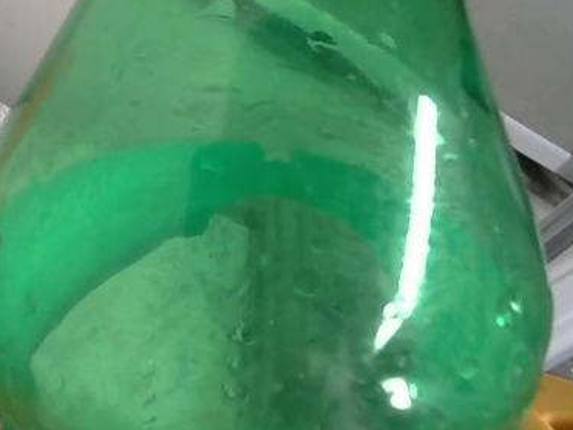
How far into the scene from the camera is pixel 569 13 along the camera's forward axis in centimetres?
58.7

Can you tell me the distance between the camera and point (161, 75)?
60 mm

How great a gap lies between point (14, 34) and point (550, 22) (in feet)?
1.834

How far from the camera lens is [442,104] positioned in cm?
6.3

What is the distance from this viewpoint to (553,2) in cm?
58.0

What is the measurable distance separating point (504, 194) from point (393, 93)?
17 millimetres

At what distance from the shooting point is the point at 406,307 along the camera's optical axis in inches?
2.31

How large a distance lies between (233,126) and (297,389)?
0.082 ft

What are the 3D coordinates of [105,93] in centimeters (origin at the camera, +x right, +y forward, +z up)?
(-1.9, 6.0, 1.2)

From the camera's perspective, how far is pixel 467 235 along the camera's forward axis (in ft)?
0.205

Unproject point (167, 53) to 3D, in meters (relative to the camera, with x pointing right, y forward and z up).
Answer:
(-0.012, 0.060, 0.016)

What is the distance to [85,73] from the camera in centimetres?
6.2

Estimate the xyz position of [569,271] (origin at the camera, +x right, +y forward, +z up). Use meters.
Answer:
(0.168, 0.391, -0.033)

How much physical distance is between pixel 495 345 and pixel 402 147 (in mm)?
21

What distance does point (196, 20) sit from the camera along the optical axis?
60 mm

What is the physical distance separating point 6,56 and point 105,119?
0.695 metres

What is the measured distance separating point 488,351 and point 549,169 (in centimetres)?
67.9

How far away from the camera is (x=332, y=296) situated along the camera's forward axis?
2.27 inches
